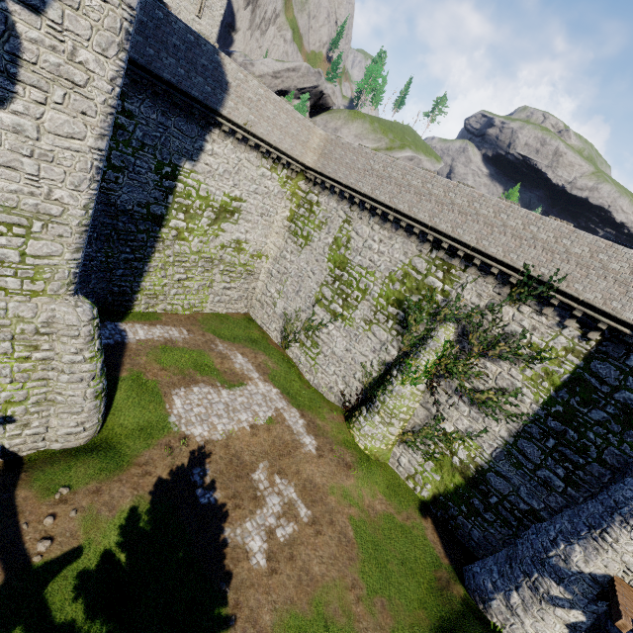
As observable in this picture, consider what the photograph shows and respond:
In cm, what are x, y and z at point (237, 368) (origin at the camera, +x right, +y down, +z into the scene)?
(-517, 341, 2080)

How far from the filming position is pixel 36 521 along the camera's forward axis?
9.71m

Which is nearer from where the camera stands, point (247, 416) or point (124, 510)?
point (124, 510)

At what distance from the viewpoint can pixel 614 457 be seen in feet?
45.1

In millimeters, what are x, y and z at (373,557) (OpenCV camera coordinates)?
(2669, 11301, 14852)

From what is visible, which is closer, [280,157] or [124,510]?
[124,510]

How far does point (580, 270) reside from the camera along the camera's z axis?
14172 mm

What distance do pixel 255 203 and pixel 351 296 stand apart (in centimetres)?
1001

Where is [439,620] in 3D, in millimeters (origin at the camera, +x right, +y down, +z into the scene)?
(5213, 12875, 13398)

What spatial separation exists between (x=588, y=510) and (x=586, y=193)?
89978 millimetres

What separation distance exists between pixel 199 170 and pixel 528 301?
19935 mm

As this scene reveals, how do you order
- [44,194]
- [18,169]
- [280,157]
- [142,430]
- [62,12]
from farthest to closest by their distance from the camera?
[280,157] > [142,430] > [44,194] > [18,169] > [62,12]

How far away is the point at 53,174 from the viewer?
8.88 meters

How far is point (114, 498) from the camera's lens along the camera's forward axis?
37.2 ft

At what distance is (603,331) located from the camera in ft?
46.0

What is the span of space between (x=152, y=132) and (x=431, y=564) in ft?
86.6

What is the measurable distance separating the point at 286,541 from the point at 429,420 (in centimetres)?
1012

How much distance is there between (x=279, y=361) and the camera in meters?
23.7

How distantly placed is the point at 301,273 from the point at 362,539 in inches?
690

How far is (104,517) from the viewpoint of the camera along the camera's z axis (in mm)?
10805

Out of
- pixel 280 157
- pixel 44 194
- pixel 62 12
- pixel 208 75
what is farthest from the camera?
pixel 280 157

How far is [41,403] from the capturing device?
1127cm
